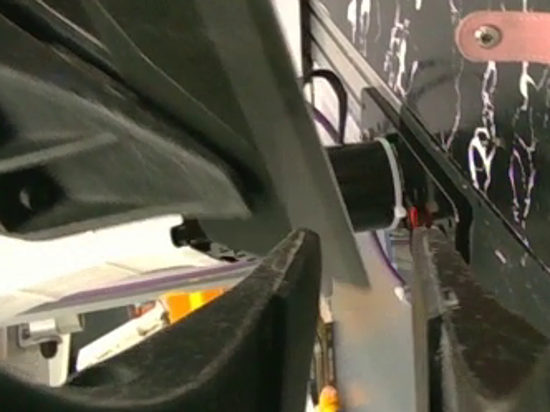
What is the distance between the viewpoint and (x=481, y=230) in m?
0.39

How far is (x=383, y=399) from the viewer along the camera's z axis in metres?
0.67

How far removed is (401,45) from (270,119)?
13.35 inches

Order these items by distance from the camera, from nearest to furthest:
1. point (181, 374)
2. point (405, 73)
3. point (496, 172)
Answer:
point (181, 374) < point (496, 172) < point (405, 73)

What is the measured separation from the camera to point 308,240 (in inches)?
5.62

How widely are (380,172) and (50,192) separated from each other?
0.966 feet

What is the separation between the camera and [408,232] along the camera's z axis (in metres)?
0.50

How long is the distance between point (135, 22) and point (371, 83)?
419mm

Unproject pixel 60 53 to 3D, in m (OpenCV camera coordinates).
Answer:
(-0.048, -0.035, 0.173)

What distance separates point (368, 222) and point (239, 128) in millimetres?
330

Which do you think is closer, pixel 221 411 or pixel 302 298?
pixel 221 411

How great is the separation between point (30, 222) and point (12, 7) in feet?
0.19

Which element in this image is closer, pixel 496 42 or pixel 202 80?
pixel 202 80

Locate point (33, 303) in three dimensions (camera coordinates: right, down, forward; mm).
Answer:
(-149, 61, 489)

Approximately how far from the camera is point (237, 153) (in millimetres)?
165

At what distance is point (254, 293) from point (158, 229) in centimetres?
35.7

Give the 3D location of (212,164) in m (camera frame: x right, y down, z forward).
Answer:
(-0.013, -0.009, 0.165)

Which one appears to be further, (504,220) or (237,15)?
(504,220)

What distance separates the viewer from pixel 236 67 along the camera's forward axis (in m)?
0.14

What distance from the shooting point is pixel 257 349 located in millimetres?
101

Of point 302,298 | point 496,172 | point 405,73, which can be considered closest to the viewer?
point 302,298

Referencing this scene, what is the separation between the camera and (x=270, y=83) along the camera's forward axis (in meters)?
0.14

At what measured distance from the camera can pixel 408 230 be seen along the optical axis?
494 millimetres
